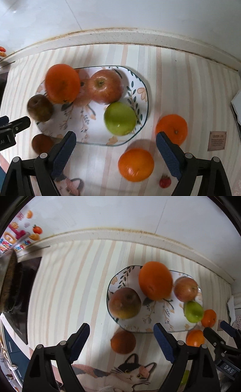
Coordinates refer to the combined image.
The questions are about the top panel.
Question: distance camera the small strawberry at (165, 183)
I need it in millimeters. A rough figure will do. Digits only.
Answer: 158

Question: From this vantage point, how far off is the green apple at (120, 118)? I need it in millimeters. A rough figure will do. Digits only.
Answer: 166

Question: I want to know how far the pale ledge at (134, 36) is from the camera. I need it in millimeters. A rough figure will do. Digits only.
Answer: 246

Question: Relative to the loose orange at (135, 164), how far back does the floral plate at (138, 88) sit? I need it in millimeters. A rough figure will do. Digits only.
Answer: 61

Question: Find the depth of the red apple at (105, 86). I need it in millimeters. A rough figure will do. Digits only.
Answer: 172

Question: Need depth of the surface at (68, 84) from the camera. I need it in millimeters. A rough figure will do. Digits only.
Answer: 182

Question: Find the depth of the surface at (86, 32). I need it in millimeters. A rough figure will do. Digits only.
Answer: 246

